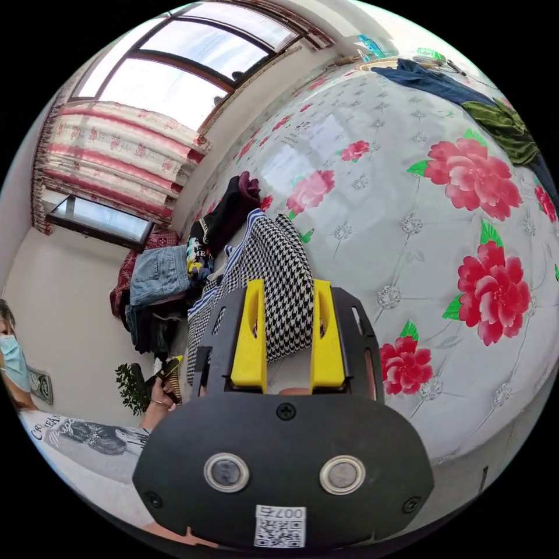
point (x=395, y=220) depth (inches) ... 10
point (x=391, y=327) distance from point (x=222, y=155) (inches) ... 86
point (x=162, y=273) distance from lens (inches) ... 30
point (x=395, y=220) distance from point (x=417, y=263) (inches) ... 4
range point (x=329, y=356) to point (x=162, y=273) (inches) ... 39
point (x=329, y=356) vs point (x=391, y=327) closest ... point (x=329, y=356)
point (x=222, y=155) vs point (x=417, y=263) closest ... point (x=417, y=263)
distance from camera to point (x=400, y=247) (inches) ... 9
